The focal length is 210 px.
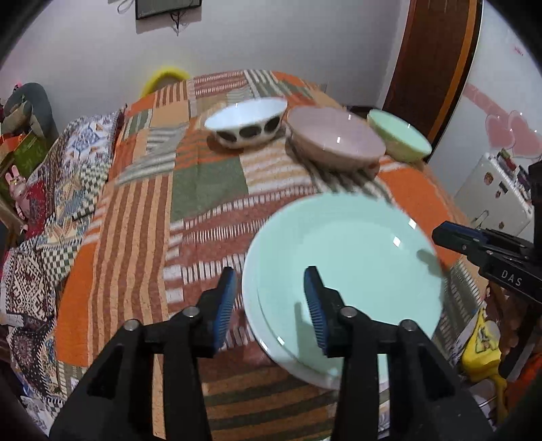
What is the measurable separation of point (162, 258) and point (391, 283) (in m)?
0.243

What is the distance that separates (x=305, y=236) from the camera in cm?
20.0

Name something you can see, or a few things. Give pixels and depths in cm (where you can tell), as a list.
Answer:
- door (434,68)
- small white fridge (498,200)
- patterned blanket (51,217)
- mint-green plate (356,258): 18.9 cm
- white plate (250,292): 15.8 cm

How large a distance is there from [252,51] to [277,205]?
56.45 inches

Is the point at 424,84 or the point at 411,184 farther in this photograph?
the point at 424,84

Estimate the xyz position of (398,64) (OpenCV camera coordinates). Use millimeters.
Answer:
(1292, -1577, 1384)

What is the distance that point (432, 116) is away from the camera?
1.308m

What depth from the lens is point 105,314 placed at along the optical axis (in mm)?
158

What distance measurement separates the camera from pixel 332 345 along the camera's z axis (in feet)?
0.210

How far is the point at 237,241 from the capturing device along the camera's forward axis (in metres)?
0.214

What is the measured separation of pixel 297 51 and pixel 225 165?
1510 mm

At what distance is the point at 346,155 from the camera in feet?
0.762

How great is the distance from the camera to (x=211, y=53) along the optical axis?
993 mm

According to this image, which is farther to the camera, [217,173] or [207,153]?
[207,153]

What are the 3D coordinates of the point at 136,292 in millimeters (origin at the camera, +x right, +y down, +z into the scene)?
(-146, 79, 180)

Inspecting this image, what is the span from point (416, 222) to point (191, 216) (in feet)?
0.960

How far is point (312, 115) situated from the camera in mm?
314

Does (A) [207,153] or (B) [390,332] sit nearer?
(B) [390,332]
